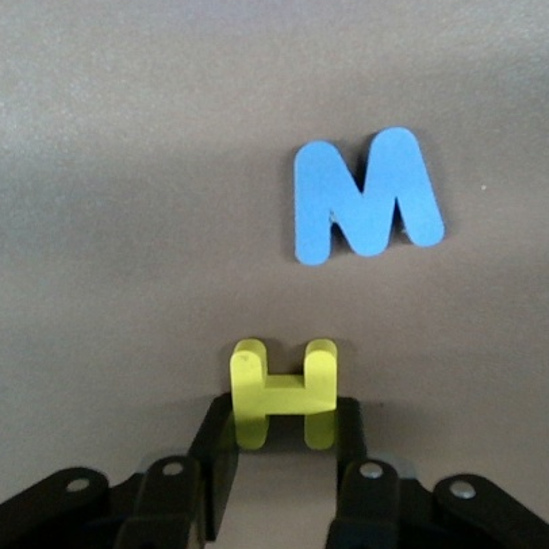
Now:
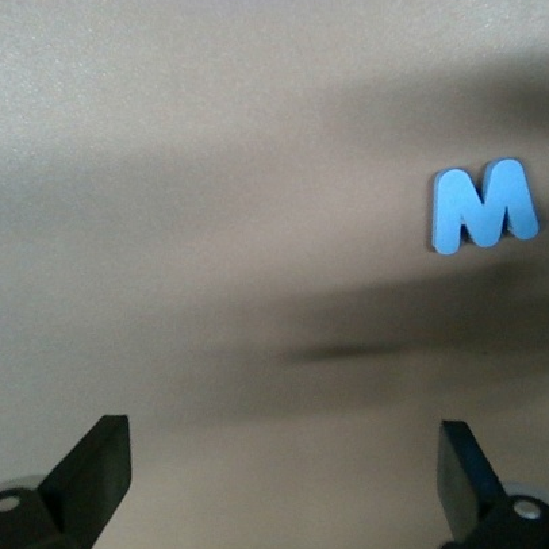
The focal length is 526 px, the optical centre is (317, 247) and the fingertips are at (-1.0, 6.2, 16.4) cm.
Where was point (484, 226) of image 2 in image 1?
[365, 225]
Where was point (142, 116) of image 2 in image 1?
out of view
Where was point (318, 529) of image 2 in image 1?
out of view
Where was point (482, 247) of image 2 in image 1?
[364, 256]
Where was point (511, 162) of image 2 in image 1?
[400, 133]
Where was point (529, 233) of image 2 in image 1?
[431, 236]
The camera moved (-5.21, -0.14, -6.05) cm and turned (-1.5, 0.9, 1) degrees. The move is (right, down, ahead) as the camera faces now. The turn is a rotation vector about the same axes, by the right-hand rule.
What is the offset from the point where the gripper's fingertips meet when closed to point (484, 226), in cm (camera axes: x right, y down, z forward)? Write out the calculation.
Match in image 1: (365, 225)
Lens distortion: small
Corrected for the turn = (365, 225) rotated by (1.5, -0.9, -1) degrees = (356, 210)
Disparity in x = 356 - 484 = -128 px
Pixels from centre = 356 - 317 = 39 px
Depth = (focal length * move right - pixels from centre * move ahead) / disparity = (526 * (-5.21) - 39 * (-6.05)) / (-128) = (-2740.46 - (-235.95)) / (-128) = -2504.51 / (-128) = 19.6 cm
Right of the camera = (x - centre x) * depth / focal length = (484 - 317) * 19.6 / 526 = 6.2 cm
Down from the camera = (y - centre y) * depth / focal length = (226 - 247) * 19.6 / 526 = -0.8 cm
From the fingertips = (right, down, depth) - fingertips = (6.2, -0.8, 19.6) - (-1.0, 6.2, 16.4) = (7.2, -7.0, 3.2) cm
Between the fingers? no
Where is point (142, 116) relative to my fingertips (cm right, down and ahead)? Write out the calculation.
Match in image 1: out of view, so can't triangulate
Depth by eye ≈ 18.8 cm
Right of the camera = (x - centre x) * depth / focal length = (142 - 317) * 18.8 / 526 = -6.3 cm
Down from the camera = (y - centre y) * depth / focal length = (116 - 247) * 18.8 / 526 = -4.7 cm
From the fingertips = (right, down, depth) - fingertips = (-6.3, -4.7, 18.8) - (-1.0, 6.2, 16.4) = (-5.3, -10.9, 2.4) cm
Between the fingers? no
